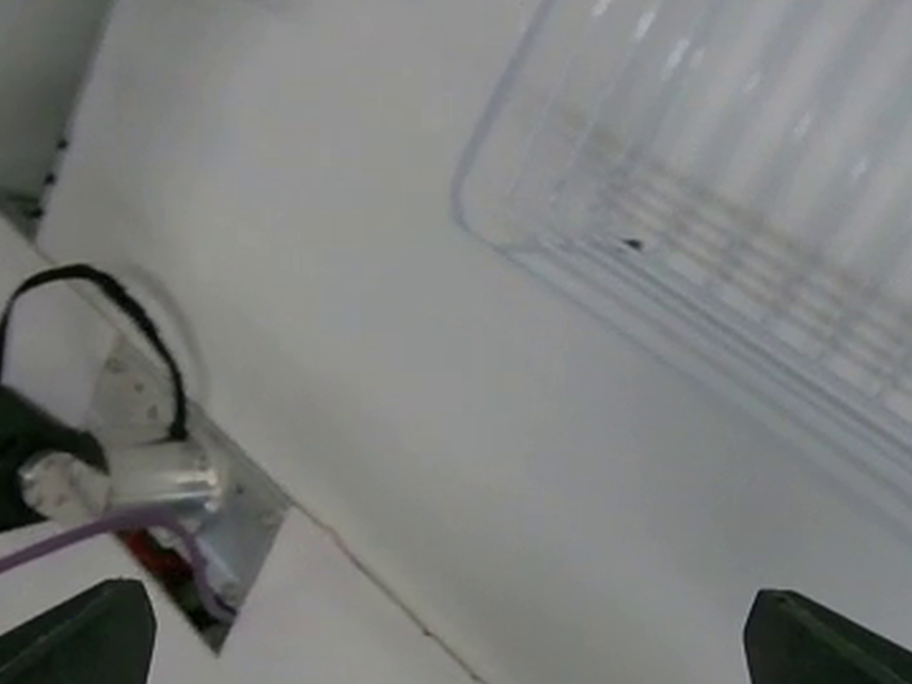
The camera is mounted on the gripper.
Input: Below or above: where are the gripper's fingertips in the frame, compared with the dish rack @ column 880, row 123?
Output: below
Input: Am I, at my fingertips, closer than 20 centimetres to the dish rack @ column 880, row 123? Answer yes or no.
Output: no
